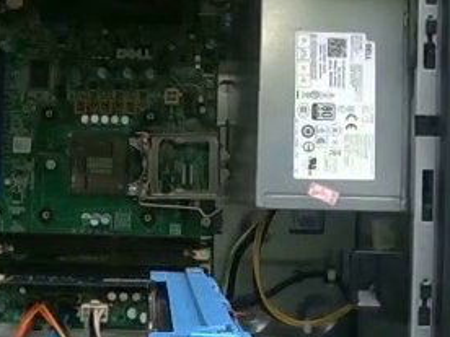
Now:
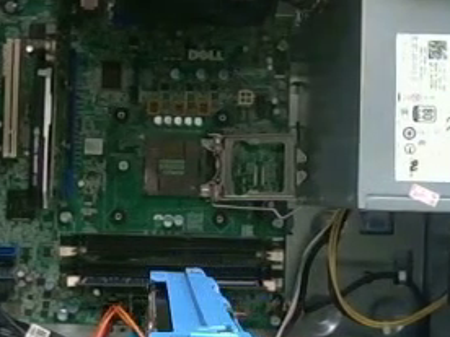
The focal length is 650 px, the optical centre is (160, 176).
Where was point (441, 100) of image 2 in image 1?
[340, 97]
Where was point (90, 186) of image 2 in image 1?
[18, 184]
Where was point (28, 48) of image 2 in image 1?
out of view
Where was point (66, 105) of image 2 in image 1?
out of view
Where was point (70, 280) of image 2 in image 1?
out of view
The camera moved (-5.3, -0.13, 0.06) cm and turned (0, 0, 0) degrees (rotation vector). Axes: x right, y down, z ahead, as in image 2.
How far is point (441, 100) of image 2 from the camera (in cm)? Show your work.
Match in image 1: (340, 97)
Lens distortion: small
With the camera's turn undone = (340, 97) rotated by (0, 0, 0) degrees = (340, 97)
Parallax in x = 340 − 441 = -101 px
Pixels from centre = 340 − 160 = 180 px
Depth = (focal length × move right − pixels from centre × move ahead) / parallax = (650 × (-5.3) − 180 × 0.06) / (-101) = (-3445 − 10.8) / (-101) = -3455.8 / (-101) = 34.2 cm
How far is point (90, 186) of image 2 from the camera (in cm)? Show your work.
Match in image 1: (18, 184)
Lens distortion: small
With the camera's turn undone = (18, 184) rotated by (0, 0, 0) degrees = (18, 184)
Parallax in x = 18 − 90 = -72 px
Pixels from centre = 18 − 160 = -142 px
Depth = (focal length × move right − pixels from centre × move ahead) / parallax = (650 × (-5.3) − (-142) × 0.06) / (-72) = (-3445 − (-8.52)) / (-72) = -3436.48 / (-72) = 47.7 cm
